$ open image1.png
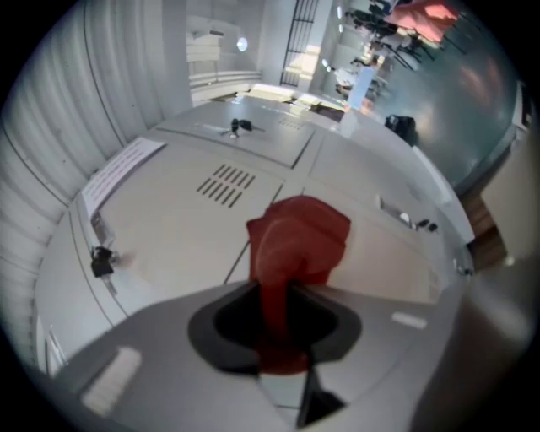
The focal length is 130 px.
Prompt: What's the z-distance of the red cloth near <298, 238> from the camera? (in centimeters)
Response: 10 cm

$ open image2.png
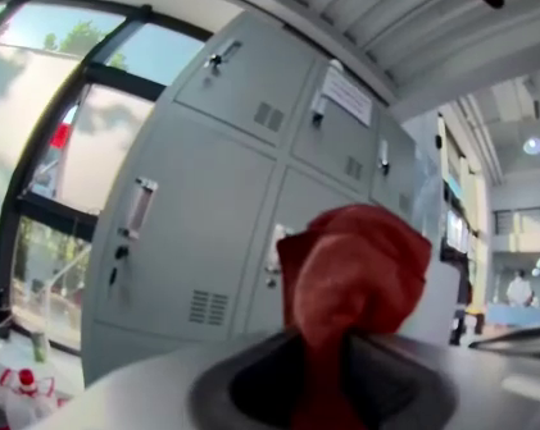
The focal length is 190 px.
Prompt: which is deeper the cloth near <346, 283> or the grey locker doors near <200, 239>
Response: the grey locker doors

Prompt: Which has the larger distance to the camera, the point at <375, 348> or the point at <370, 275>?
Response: the point at <370, 275>

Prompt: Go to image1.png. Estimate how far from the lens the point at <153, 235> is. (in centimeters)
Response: 12 cm

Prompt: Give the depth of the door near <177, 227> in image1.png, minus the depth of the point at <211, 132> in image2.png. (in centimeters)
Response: -27 cm

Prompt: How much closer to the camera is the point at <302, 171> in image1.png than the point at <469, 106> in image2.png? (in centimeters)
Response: 222 cm

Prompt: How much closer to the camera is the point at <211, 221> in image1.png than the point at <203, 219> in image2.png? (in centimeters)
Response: 24 cm

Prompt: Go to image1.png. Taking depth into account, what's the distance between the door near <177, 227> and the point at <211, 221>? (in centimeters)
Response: 4 cm

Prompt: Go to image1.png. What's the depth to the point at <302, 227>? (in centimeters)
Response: 11 cm

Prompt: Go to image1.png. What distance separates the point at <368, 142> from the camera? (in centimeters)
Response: 35 cm

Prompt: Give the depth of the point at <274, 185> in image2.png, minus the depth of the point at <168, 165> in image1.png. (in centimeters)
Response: 27 cm

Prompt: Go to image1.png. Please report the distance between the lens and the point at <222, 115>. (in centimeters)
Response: 30 cm

